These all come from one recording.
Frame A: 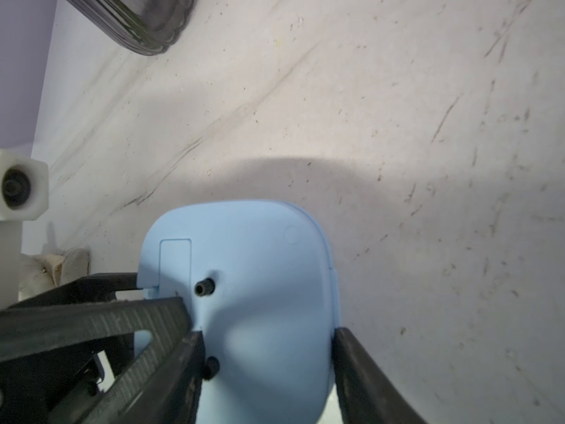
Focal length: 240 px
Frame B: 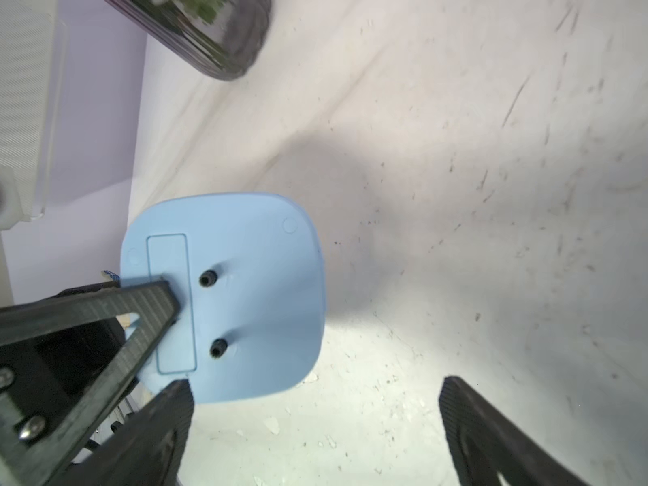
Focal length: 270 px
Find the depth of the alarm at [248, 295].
Roughly 11.8 centimeters
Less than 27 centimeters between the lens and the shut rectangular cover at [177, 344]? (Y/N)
Y
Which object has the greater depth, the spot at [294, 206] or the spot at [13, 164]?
The spot at [13, 164]
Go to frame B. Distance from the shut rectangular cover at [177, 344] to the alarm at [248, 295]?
Roughly 3.8 centimeters
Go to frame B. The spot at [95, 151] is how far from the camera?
Roughly 49.7 centimeters
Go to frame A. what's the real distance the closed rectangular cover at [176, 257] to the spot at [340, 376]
Roughly 7.9 centimeters
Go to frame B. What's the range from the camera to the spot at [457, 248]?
Roughly 13.1 centimeters
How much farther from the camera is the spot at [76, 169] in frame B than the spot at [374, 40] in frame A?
35.5 centimeters
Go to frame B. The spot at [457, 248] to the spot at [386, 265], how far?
Roughly 3.7 centimeters
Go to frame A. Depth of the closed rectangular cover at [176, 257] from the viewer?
Roughly 10.5 centimeters
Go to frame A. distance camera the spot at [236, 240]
Roughly 9.8 centimeters
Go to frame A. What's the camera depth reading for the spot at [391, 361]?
Roughly 11.1 centimeters
